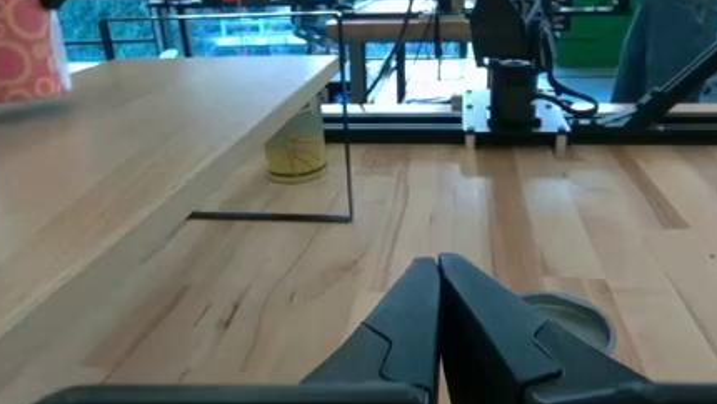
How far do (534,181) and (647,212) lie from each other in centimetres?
11.3

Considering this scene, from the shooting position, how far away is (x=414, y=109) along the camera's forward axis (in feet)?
2.47

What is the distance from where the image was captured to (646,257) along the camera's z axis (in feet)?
1.32

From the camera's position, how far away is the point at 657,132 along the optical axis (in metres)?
0.62

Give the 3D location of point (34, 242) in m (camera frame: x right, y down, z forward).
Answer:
(-0.093, 0.012, 0.159)

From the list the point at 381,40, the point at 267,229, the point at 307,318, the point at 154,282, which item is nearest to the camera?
the point at 307,318

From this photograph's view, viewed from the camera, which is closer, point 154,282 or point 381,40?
point 154,282

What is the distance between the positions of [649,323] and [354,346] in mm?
329

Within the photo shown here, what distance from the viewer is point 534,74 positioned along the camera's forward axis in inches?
24.16

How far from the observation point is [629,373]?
61 millimetres

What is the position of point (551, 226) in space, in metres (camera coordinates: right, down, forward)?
(0.165, 0.021, 0.457)

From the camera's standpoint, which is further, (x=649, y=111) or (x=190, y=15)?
(x=190, y=15)

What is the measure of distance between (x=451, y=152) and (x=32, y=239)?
519mm

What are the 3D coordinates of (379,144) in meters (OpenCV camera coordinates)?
(0.026, -0.072, 0.672)

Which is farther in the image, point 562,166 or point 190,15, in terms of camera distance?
point 190,15

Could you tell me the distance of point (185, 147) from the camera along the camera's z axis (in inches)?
9.06

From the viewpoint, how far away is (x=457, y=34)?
1.76 m

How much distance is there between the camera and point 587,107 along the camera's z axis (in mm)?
664

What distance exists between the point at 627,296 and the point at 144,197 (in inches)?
12.49

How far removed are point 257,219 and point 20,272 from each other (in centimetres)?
35.4

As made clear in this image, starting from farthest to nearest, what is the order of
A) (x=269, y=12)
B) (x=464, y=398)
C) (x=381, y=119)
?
(x=269, y=12)
(x=381, y=119)
(x=464, y=398)

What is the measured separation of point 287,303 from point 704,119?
22.41 inches

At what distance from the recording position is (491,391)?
2.78 inches
